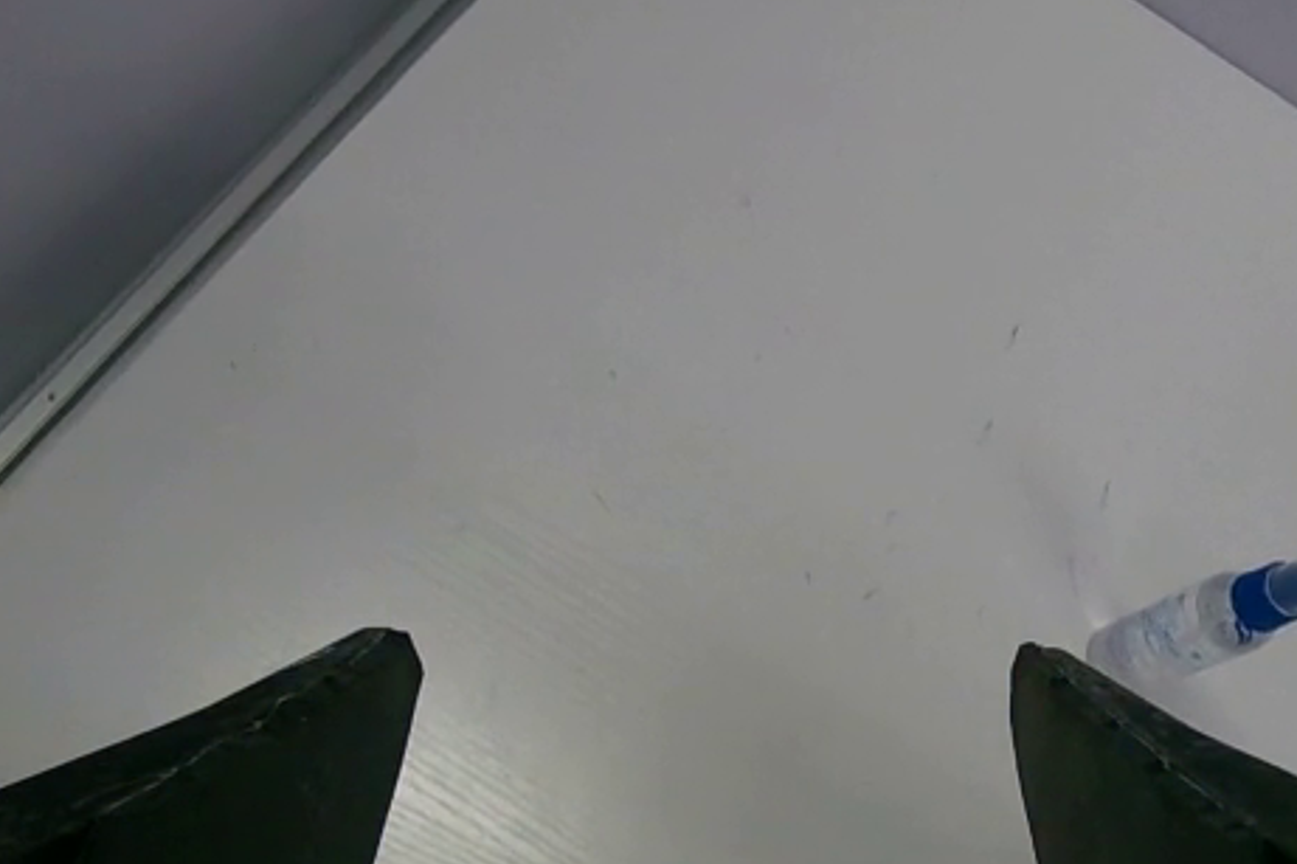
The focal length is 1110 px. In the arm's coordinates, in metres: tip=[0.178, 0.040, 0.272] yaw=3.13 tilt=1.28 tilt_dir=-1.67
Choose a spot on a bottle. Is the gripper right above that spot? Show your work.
Bottle: at (1216, 620)
Going straight down, the gripper lands at: (510, 860)
Gap right in the picture ≈ 0.239 m
Gap up in the picture ≈ 0.087 m
Picture right, in the arm's axes = (cos(yaw), sin(yaw)) = (cos(3.13), sin(3.13)) = (-1.000, 0.012)
Picture up, in the arm's axes = (-sin(yaw), cos(yaw)) = (-0.012, -1.000)
Move = gap right × picture right + gap up × picture up = 0.239 × (-1.000, 0.012) + 0.087 × (-0.012, -1.000) = (-0.240, -0.084) m
Goal = tip + move = (0.178, 0.040) + (-0.240, -0.084) = (-0.062, -0.044) m
Distance to move = √((-0.240)² + (-0.084)²) = 0.254 m
Lined up (within 0.02 m)? 0.254 ≥ 0.02, so no
